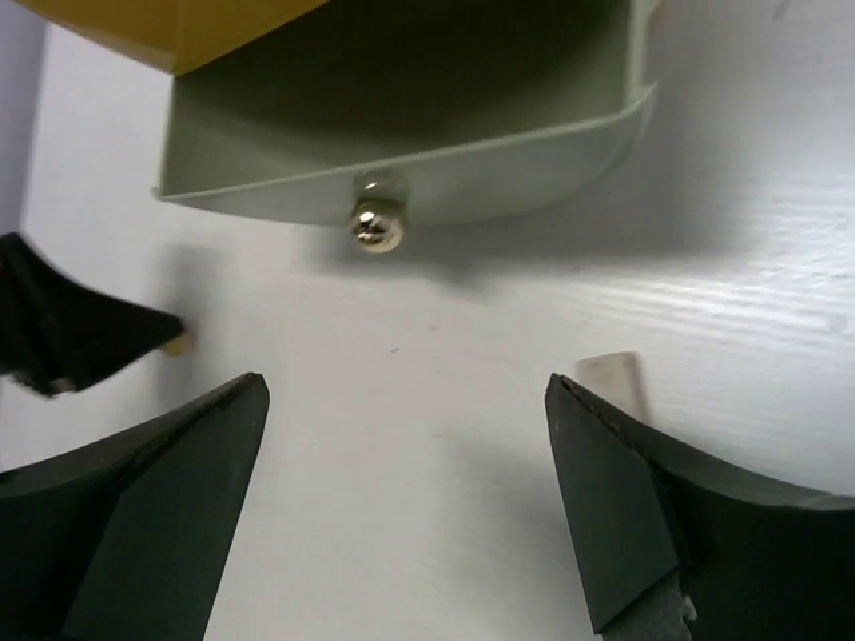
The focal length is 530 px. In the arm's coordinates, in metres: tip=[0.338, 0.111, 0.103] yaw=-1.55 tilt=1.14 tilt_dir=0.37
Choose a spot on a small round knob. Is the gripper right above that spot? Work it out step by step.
Small round knob: at (378, 227)
Where the gripper would land: (541, 392)
Offset right in the image ≈ -0.034 m
Offset up in the image ≈ 0.060 m
Image right, in the arm's axes = (cos(yaw), sin(yaw)) = (cos(-1.55), sin(-1.55)) = (0.021, -1.000)
Image up, in the arm's axes = (-sin(yaw), cos(yaw)) = (1.000, 0.021)
Move = offset right * image right + offset up * image up = -0.034 * (0.021, -1.000) + 0.060 * (1.000, 0.021) = (0.059, 0.035) m
Target = tip + move = (0.338, 0.111) + (0.059, 0.035) = (0.397, 0.146) m
Distance to move = sqrt(0.059^2 + 0.035^2) = 0.069 m
Lined up (within 0.02 m)? 0.069 >= 0.02, so no
